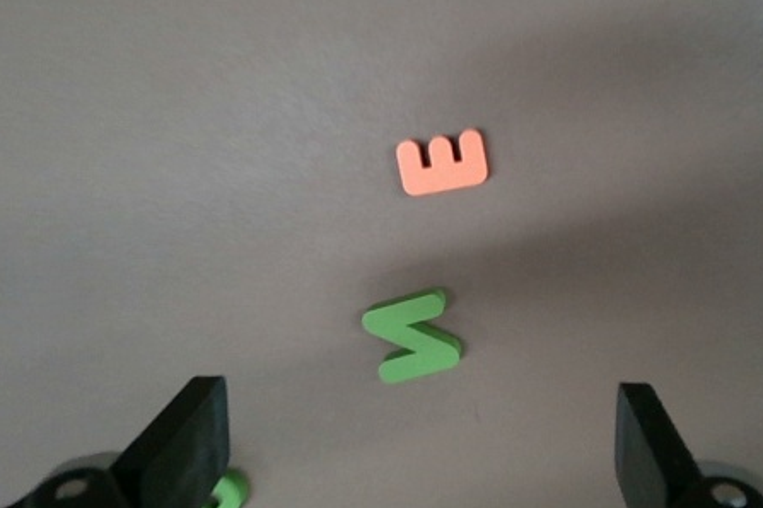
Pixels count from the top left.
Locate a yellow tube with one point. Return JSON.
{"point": null}
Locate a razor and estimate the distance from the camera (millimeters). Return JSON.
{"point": null, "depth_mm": null}
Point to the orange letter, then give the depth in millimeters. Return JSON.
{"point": [442, 161], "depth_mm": 243}
